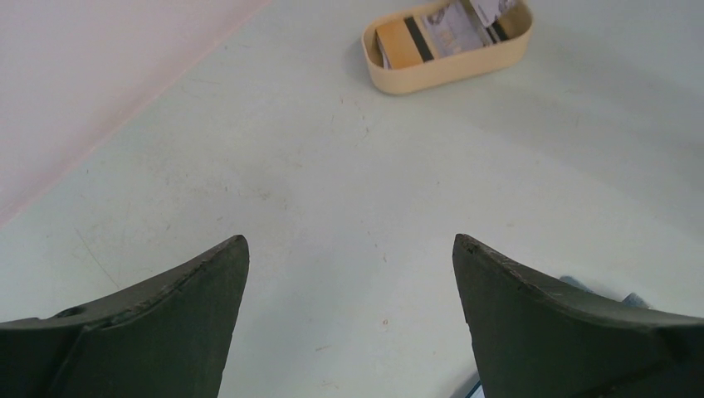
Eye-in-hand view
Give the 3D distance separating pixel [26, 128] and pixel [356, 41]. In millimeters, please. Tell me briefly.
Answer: approx 420 millimetres
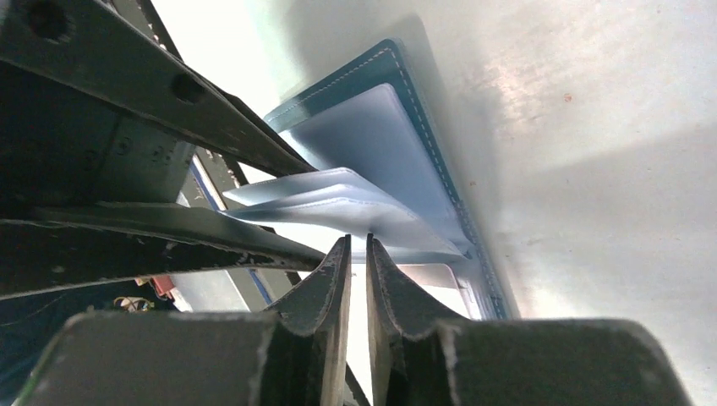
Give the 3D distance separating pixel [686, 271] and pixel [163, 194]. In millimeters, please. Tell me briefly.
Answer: approx 176 millimetres
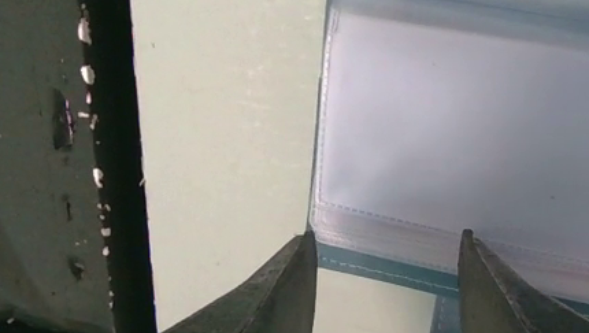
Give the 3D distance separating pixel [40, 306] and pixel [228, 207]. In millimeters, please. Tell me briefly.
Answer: approx 89 millimetres
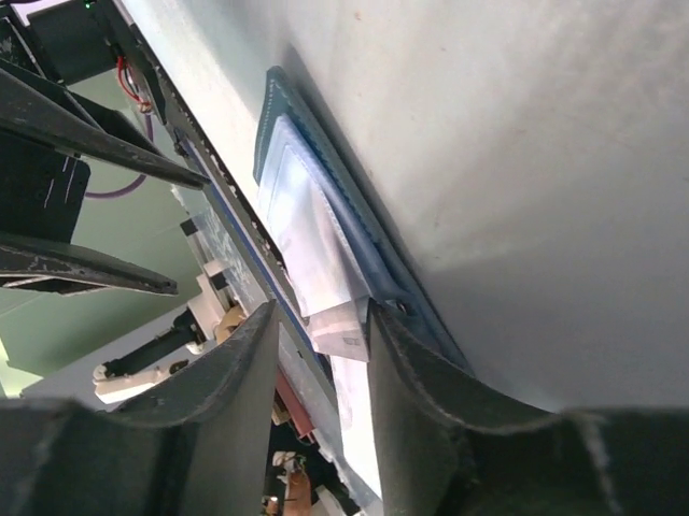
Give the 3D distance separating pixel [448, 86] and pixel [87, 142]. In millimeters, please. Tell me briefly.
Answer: approx 126 millimetres
